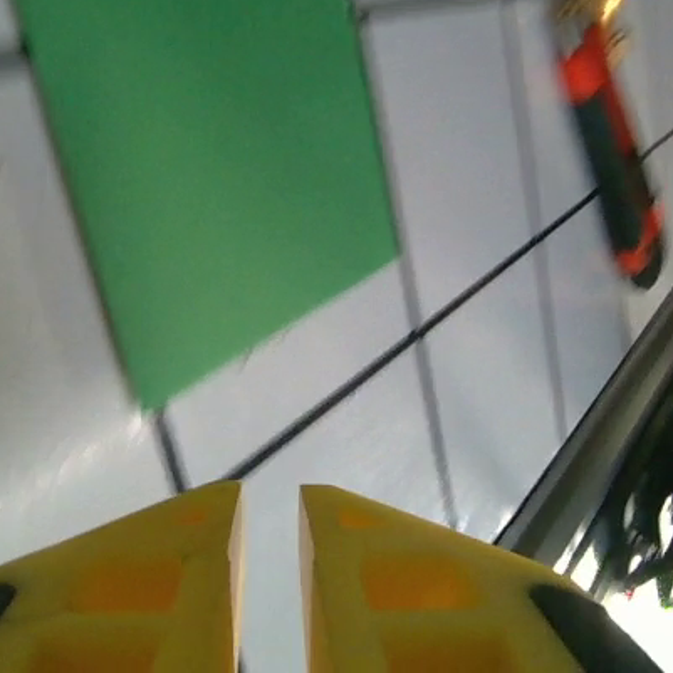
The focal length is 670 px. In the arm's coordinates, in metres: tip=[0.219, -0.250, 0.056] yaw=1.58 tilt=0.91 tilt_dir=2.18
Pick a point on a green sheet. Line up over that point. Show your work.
Green sheet: pixel (185, 9)
Going straight down, the gripper lands at: (79, 450)
Error right in the image ~ 0.025 m
Error up in the image ~ 0.093 m
Image right, in the arm's axes = (cos(yaw), sin(yaw)) = (cos(1.58), sin(1.58)) = (-0.009, 1.000)
Image up, in the arm's axes = (-sin(yaw), cos(yaw)) = (-1.000, -0.009)
Move = error right * image right + error up * image up = 0.025 * (-0.009, 1.000) + 0.093 * (-1.000, -0.009) = (-0.093, 0.024) m
Goal = tip + move = (0.219, -0.250) + (-0.093, 0.024) = (0.126, -0.226) m
Length of the move = sqrt((-0.093)**2 + 0.024**2) = 0.096 m
Already lined up (within 0.02 m)? 0.096 >= 0.02, so no
